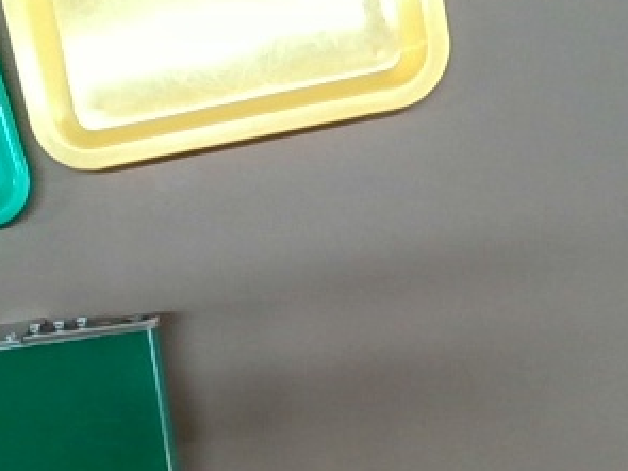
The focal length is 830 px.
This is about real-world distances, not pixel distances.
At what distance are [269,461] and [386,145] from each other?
0.231m

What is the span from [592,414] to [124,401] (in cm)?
32.2

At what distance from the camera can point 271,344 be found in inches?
22.08

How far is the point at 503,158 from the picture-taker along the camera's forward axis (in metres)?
0.559

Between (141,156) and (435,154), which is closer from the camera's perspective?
(141,156)

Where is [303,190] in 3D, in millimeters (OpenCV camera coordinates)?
(-8, -29, 551)

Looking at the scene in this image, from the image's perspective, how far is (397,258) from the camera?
0.561m

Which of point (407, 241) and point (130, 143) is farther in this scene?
point (407, 241)

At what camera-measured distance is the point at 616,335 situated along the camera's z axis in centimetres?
57.9

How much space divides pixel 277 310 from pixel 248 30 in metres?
0.184

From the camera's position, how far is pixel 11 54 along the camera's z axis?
1.723 ft

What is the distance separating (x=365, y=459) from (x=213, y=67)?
286mm

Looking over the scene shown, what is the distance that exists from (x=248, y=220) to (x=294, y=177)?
0.042m

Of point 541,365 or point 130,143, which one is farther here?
point 541,365

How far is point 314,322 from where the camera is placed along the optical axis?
1.842 feet

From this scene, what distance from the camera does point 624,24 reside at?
0.555 metres

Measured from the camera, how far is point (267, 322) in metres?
0.559

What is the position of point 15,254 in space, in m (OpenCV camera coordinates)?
(-0.202, 0.013, 0.540)

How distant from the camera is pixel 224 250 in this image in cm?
55.1

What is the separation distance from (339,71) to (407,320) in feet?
0.564

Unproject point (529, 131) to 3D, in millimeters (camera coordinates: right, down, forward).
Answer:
(139, -67, 558)
